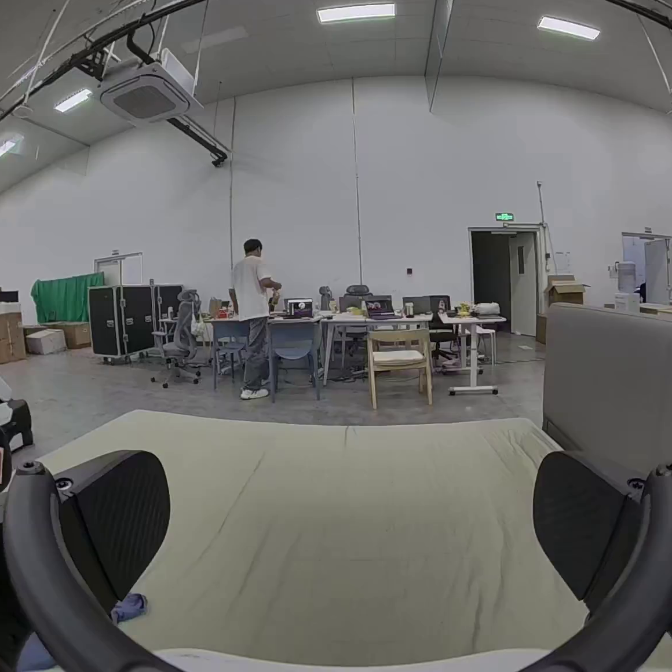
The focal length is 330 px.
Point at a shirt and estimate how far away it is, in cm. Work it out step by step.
Location: (247, 274)
Edge pixels: (251, 255), (251, 318)
Size in the image = 318 − 255 = 63 px
Actual size ≈ 68.1 cm
Depth = focal length × actual size / size in the image = 330 × 68.1 / 63 = 356.7 cm
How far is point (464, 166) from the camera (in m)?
5.728
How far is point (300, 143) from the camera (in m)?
6.010
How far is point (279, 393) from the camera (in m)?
3.370
